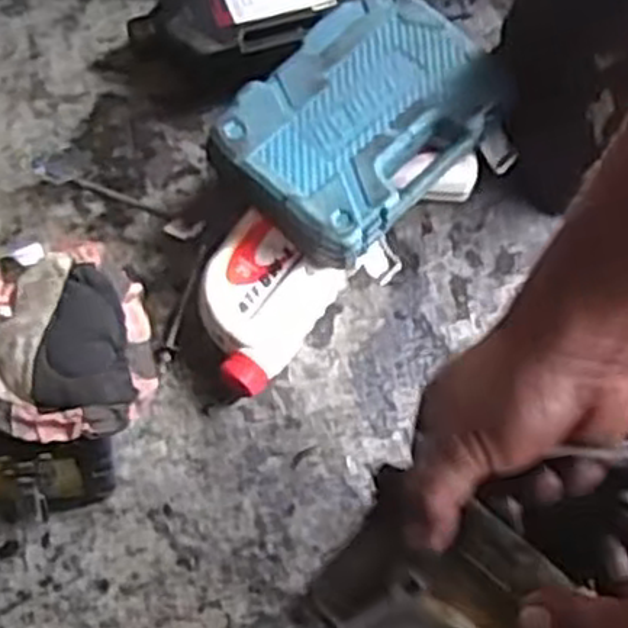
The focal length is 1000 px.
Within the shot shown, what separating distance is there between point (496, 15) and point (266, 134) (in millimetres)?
386

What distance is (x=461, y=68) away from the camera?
104.7cm

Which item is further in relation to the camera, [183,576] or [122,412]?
[183,576]

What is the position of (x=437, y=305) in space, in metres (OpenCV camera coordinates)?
(0.128, -0.008, 1.080)

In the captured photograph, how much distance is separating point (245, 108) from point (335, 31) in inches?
5.15

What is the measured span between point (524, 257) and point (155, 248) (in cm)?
39.0

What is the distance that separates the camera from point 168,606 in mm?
904

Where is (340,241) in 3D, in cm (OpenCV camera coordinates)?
(2.4, -6.8, 97.2)

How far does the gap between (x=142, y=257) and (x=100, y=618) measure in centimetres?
37.6

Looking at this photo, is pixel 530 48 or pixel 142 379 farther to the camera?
pixel 530 48

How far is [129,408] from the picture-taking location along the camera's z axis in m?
0.80

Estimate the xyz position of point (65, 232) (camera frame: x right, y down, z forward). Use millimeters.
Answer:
(-264, -87, 1056)

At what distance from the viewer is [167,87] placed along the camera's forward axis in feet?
3.75

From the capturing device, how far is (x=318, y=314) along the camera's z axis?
1025 millimetres

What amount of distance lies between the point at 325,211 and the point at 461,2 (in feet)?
1.35

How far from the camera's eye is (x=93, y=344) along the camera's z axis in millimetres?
807

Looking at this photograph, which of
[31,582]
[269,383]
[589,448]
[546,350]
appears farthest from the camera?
[269,383]

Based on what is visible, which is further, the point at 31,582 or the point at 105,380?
the point at 31,582

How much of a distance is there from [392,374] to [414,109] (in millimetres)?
263

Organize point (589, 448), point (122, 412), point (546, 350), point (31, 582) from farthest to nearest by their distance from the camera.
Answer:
point (31, 582), point (122, 412), point (589, 448), point (546, 350)

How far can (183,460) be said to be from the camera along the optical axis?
965 mm

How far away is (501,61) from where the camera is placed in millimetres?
1080

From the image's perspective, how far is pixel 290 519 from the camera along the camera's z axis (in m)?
0.95
